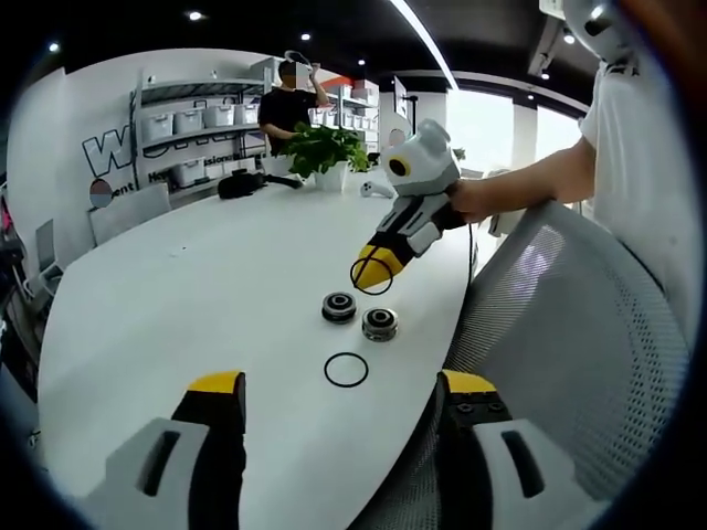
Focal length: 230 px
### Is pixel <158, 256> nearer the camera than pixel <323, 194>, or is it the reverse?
Pixel <158, 256>

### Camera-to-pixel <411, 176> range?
About 23 centimetres

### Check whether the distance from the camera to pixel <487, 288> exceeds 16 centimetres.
Yep

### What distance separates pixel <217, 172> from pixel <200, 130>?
About 59 centimetres

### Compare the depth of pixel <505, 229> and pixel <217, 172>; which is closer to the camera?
Pixel <505, 229>

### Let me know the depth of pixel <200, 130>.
About 155 centimetres

